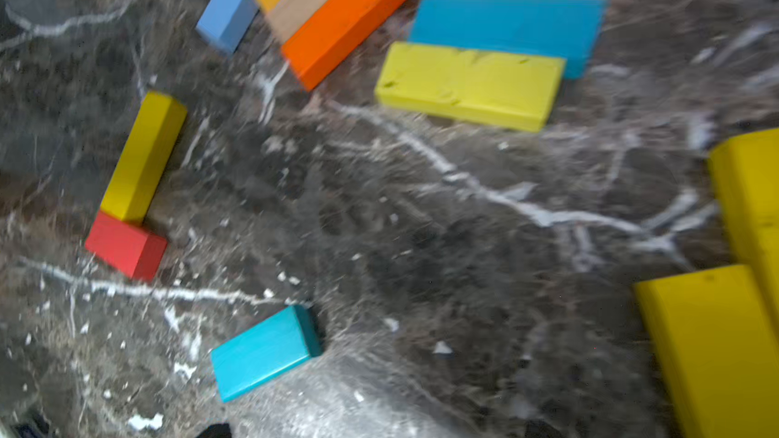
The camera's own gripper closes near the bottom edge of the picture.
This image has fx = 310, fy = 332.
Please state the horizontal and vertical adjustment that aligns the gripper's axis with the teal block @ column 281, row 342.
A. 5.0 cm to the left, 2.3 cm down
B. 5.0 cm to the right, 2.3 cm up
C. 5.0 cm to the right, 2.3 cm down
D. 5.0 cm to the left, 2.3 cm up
A
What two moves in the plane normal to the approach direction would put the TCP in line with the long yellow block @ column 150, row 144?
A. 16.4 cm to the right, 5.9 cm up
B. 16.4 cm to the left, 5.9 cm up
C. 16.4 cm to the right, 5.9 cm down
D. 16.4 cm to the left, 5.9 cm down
B
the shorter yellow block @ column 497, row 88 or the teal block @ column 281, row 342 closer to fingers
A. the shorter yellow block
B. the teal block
B
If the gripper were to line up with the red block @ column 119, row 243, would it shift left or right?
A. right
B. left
B
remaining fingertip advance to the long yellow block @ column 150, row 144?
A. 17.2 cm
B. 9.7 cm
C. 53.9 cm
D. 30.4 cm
A
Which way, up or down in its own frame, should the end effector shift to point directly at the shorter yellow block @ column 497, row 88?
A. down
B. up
B
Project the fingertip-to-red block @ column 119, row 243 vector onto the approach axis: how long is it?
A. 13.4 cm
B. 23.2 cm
A
